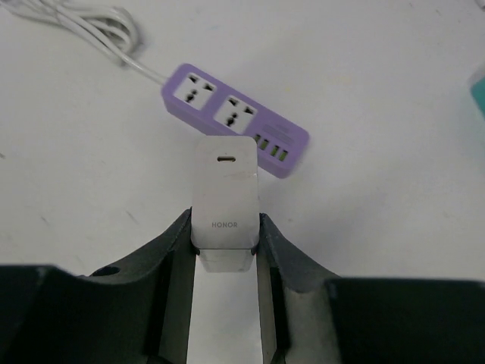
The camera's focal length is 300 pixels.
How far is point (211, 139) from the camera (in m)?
0.140
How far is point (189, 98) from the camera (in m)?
0.305
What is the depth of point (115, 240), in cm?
29.5
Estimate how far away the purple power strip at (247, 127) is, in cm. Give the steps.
Real size ≈ 15.8 cm
Edge pixels: (168, 80), (299, 158)
Apparent size = √((299 - 168)² + (158 - 80)²) = 152 px
Distance = focal length · real size / apparent size = 300 · 15.8 / 152 = 31.2 cm
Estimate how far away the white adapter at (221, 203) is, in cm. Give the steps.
Real size ≈ 2.9 cm
Edge pixels: (192, 203), (258, 203)
Apparent size = 258 - 192 = 66 px
Distance = focal length · real size / apparent size = 300 · 2.9 / 66 = 13.2 cm
